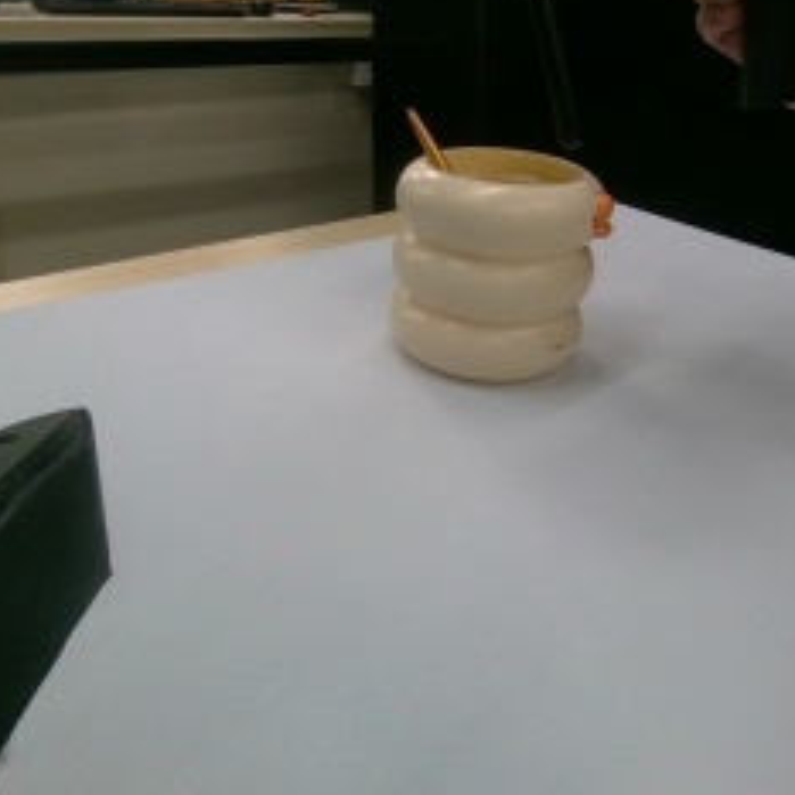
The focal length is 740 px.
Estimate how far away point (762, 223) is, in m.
1.06
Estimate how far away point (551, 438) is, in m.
0.33
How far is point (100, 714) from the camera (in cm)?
19.9
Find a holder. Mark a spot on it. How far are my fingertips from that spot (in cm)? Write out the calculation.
Where the fingertips would meet: pixel (442, 436), depth ≈ 11.4 cm
Holder: pixel (493, 261), depth ≈ 34.1 cm
Ahead = object depth − fingertip depth = 34.1 − 11.4 = 22.7 cm
Right of the fingertips ≈ 4.3 cm
Down from the fingertips ≈ -6.5 cm
Total distance = √(ahead² + right² + down²) = √(22.7² + 4.3² + (-6.5)²) = 24.0 cm
